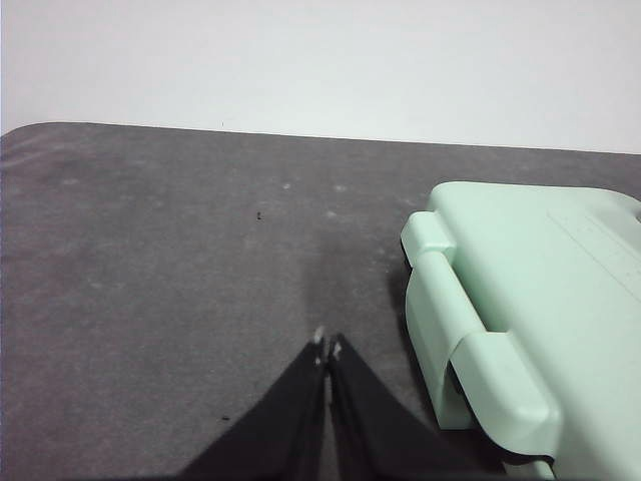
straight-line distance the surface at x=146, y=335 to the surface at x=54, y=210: 21.2 centimeters.
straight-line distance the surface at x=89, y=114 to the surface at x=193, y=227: 35.6 centimeters.
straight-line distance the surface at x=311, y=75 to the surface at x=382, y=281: 39.5 centimeters.
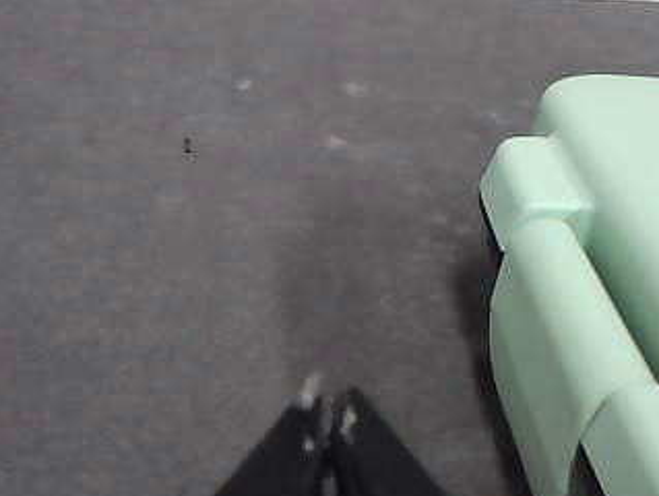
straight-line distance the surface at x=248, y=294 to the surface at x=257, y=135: 13.6 centimeters.
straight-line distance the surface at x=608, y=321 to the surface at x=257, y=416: 12.1 centimeters.
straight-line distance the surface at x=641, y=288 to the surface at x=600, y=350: 2.7 centimeters.
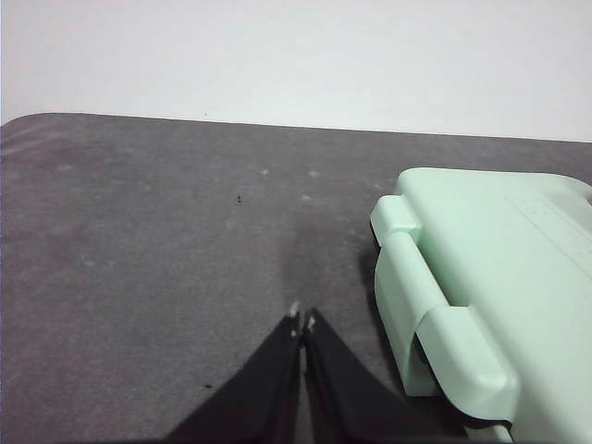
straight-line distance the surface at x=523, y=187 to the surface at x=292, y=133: 40.5 centimeters.
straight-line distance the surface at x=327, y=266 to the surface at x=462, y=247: 14.2 centimeters.
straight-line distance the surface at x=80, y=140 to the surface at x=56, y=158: 6.8 centimeters.
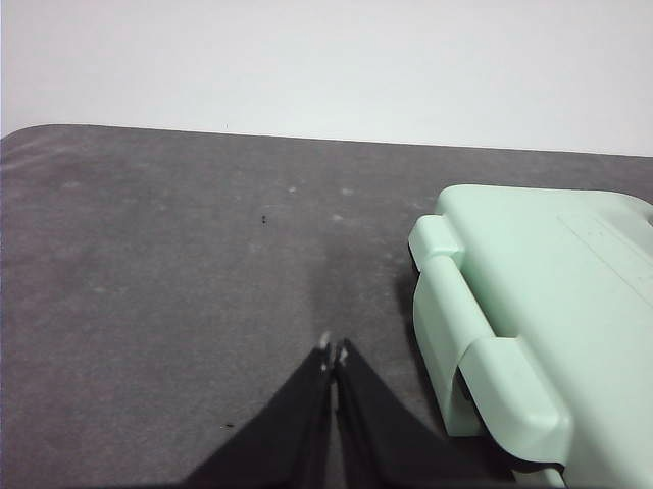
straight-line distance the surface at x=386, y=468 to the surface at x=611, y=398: 14.6 centimeters.
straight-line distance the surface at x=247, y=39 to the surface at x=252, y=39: 0.7 centimeters.
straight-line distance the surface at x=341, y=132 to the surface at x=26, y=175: 41.0 centimeters.
